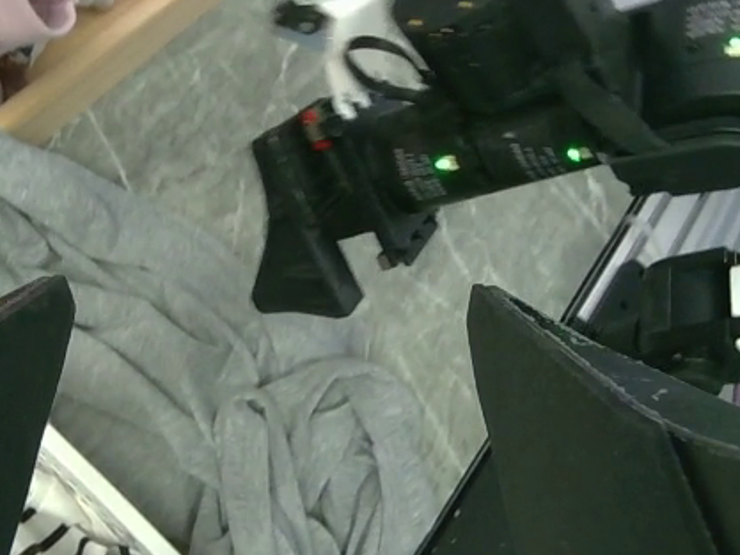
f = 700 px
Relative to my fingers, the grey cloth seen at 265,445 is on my left.
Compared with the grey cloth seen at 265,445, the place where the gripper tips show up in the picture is higher.
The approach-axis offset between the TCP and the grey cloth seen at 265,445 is 8 cm.
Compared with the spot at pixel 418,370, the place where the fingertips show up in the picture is higher.
